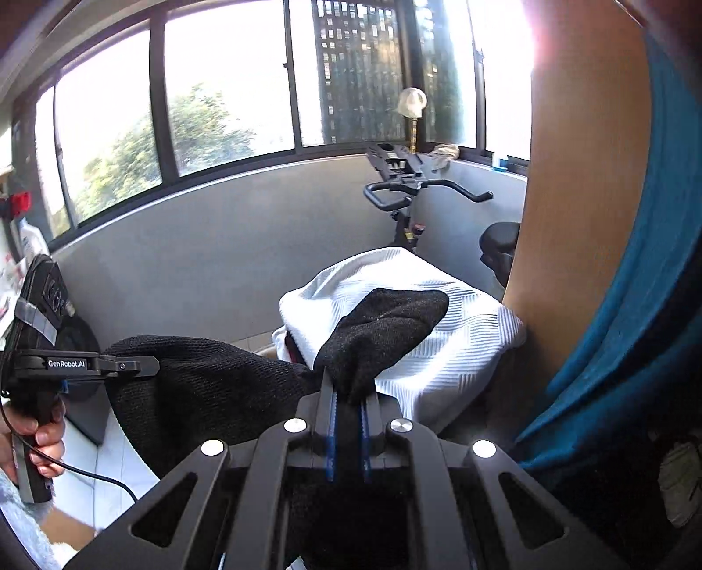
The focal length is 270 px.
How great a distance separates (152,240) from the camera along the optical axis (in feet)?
3.696

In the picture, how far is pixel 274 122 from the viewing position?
1177 millimetres

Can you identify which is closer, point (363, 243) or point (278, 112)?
point (278, 112)

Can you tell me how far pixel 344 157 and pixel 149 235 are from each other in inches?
44.57

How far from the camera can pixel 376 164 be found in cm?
111.9

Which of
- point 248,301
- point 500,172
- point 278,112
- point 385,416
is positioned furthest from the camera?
point 248,301

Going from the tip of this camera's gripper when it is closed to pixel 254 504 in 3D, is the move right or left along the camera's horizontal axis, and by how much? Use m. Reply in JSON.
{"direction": "left", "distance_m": 0.022}

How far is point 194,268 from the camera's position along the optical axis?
1297mm

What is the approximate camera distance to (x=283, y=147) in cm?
126.6

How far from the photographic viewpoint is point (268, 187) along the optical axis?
127.3cm

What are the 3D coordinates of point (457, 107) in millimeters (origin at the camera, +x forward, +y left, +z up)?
(1106, -593, 1044)

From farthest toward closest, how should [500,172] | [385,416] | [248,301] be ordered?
[248,301]
[500,172]
[385,416]

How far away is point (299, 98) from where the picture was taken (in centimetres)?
115.5

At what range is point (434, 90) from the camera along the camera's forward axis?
3.933 ft

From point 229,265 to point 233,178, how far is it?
1.541 ft

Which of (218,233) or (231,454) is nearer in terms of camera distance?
(231,454)

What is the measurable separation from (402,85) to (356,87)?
317 millimetres

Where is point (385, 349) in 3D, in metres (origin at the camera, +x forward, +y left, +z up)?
(0.110, -0.015, -0.020)

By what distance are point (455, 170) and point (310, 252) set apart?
907 millimetres

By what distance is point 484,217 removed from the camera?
1.068 metres

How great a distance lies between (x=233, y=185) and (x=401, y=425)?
1412mm

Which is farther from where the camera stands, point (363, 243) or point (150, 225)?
point (363, 243)

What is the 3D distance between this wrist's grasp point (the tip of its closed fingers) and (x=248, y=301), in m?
1.503

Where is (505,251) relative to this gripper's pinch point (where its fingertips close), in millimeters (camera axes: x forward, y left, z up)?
(484, -408, 162)

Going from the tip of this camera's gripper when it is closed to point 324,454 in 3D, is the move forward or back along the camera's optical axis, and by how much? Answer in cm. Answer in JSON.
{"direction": "back", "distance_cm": 5.9}

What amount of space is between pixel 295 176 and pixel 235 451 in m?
1.431

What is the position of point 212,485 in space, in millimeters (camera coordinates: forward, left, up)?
(49, 33, -46)
